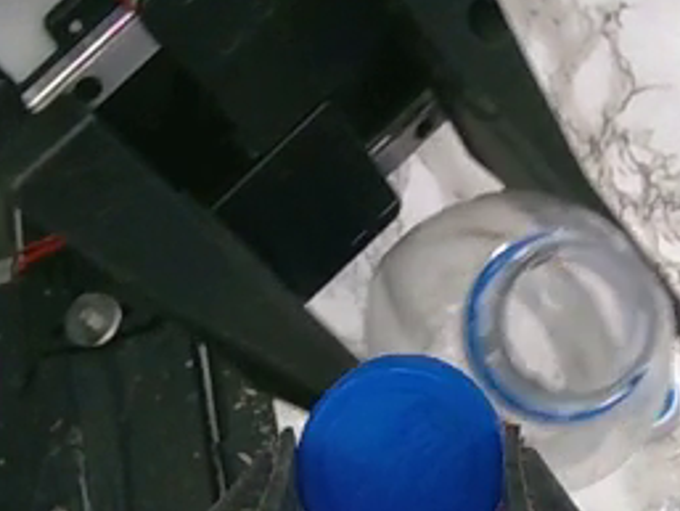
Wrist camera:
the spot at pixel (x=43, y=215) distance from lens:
19.1 cm
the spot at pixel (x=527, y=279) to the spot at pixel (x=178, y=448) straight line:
37.2 cm
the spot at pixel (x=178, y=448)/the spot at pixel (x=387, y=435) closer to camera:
The spot at pixel (x=387, y=435)
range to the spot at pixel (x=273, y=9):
21.1 cm
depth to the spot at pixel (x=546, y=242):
16.1 cm
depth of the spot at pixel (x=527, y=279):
15.8 cm
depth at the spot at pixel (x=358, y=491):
14.0 cm
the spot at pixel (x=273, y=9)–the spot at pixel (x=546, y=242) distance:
8.2 cm
